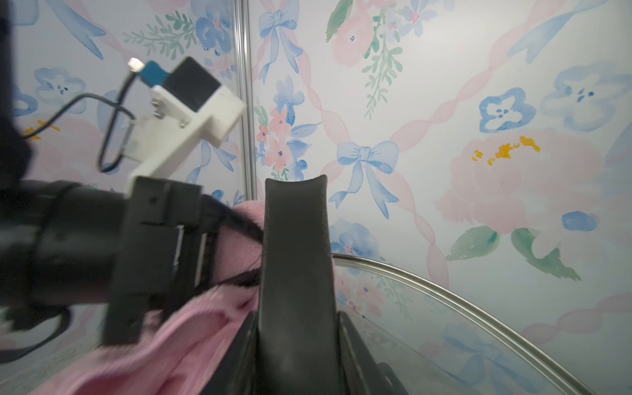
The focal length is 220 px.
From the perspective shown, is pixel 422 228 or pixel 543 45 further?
pixel 422 228

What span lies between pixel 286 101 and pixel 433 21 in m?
0.37

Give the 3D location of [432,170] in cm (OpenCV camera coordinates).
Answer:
(24.9, -4.8, 42.0)

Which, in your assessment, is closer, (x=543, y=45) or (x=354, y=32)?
(x=543, y=45)

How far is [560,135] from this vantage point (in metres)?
0.31

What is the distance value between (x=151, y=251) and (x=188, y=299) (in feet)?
0.11

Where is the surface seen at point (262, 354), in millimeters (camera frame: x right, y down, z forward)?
(-14, 51, 78)

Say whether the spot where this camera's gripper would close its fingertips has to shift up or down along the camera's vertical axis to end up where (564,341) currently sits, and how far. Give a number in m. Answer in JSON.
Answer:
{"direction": "down", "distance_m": 0.157}

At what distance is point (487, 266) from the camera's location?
1.285 ft

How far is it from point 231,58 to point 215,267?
0.67 metres

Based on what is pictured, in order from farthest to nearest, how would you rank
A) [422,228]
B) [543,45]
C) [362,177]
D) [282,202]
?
[362,177] → [422,228] → [543,45] → [282,202]

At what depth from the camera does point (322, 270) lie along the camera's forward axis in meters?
0.09

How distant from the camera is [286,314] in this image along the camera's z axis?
0.08 metres

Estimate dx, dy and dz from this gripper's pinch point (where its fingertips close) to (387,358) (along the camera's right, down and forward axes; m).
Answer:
(0.183, 0.270, 0.377)

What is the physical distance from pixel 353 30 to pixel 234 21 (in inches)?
14.24

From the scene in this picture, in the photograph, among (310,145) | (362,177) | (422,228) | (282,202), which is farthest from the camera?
(310,145)

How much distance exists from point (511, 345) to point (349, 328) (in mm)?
189

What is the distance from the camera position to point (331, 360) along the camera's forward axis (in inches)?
2.99

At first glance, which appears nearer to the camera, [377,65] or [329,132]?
[377,65]

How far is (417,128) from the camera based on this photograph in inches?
16.67

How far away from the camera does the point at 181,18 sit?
528mm

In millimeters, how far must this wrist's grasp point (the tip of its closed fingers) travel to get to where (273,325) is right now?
18

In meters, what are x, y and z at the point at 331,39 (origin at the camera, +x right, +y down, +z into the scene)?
(0.066, -0.337, 0.501)

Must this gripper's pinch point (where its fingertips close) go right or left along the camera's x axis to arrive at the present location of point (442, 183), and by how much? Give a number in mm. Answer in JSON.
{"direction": "right", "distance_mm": 263}

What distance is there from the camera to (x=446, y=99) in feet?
1.26

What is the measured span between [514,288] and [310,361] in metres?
0.47

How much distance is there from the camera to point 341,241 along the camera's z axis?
59.5 centimetres
